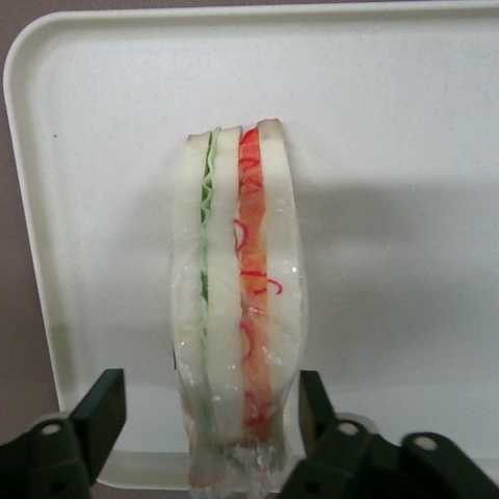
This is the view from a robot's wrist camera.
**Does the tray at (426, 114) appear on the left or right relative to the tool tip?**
For the tray at (426, 114), it's right.

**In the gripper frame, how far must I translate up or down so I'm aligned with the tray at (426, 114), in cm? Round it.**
Shift 11 centimeters up.

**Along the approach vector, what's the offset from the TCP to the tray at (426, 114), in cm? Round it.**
5 centimeters or so.

